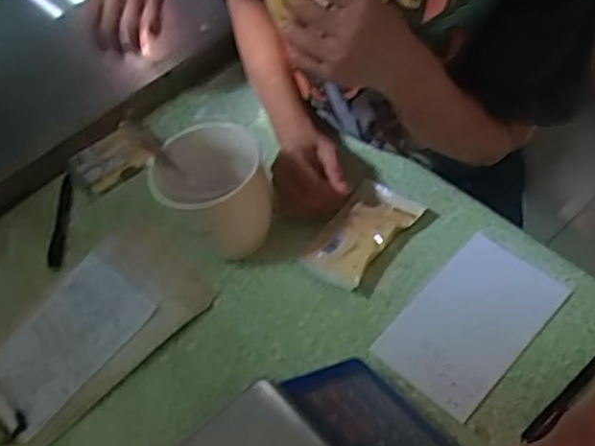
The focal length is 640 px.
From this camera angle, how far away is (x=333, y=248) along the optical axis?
64.4 centimetres

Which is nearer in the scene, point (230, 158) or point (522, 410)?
point (522, 410)

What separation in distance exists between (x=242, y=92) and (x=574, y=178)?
1.030m

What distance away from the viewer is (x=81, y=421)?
0.588 m

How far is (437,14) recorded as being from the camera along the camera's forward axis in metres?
0.545

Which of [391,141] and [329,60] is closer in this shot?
[329,60]

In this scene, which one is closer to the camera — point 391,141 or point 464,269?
point 464,269

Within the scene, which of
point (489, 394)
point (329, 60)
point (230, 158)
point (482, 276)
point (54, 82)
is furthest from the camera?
point (54, 82)

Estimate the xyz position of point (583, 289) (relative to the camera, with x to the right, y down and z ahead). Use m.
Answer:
(0.263, 0.061, 0.565)

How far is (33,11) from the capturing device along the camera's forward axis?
0.900 meters

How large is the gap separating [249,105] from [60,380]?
0.382 meters

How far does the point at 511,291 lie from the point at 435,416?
14.3cm

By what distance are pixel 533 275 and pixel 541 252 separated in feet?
0.100

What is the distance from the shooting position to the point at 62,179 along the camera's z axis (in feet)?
2.442

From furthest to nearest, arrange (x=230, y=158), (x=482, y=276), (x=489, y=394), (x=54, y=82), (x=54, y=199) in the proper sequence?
(x=54, y=82), (x=54, y=199), (x=230, y=158), (x=482, y=276), (x=489, y=394)

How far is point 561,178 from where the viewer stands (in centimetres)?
151.1

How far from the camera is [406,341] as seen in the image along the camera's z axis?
571mm

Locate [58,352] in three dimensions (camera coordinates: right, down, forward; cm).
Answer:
(-22.1, 12.1, 62.4)

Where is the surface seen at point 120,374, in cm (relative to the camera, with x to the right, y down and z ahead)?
(-16.0, 13.9, 60.4)

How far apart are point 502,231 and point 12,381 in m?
0.485

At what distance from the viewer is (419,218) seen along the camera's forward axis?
643 mm

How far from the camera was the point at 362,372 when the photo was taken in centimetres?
53.6

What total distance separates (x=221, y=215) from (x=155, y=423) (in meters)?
0.194
